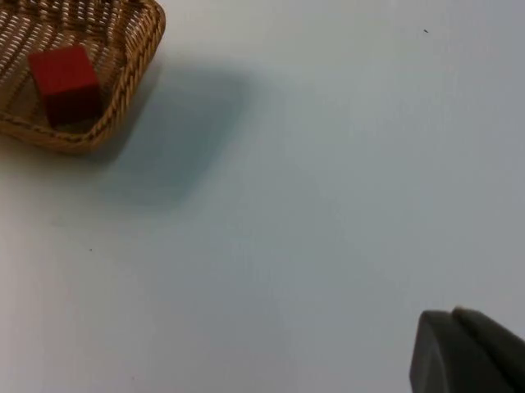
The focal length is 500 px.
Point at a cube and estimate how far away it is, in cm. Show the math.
Position in the image: (66, 81)
Endpoints: (58, 49), (76, 121)
Size in the image = sqrt((76 - 58)^2 + (121 - 49)^2) = 74 px
Physical size: about 6.7 cm
Depth = focal length * physical size / size in the image = 500 * 6.7 / 74 = 45.3 cm
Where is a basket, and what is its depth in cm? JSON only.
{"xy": [119, 32], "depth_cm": 51.6}
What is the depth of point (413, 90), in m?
0.572
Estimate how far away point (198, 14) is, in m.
0.639
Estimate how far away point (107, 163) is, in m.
0.495
